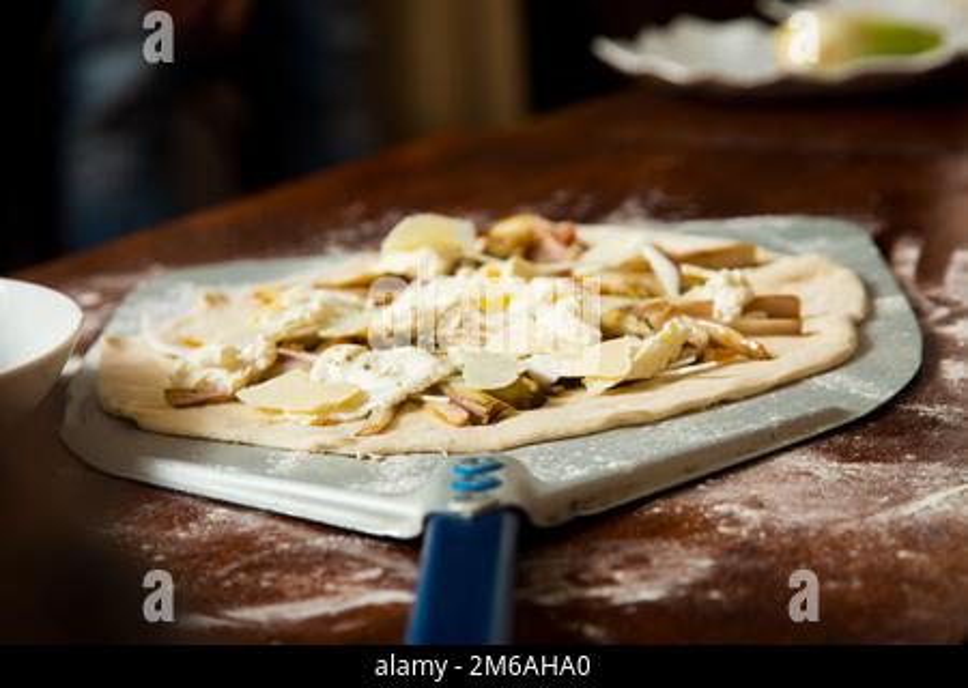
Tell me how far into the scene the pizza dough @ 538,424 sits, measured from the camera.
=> 87.8 cm or so.
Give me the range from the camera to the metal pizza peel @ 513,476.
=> That's 79.1 cm.
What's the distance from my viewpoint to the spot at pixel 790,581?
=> Looks like 76.4 cm.
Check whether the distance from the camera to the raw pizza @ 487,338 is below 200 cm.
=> Yes
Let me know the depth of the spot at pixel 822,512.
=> Roughly 81.1 cm from the viewpoint.
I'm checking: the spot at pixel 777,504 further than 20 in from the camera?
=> Yes
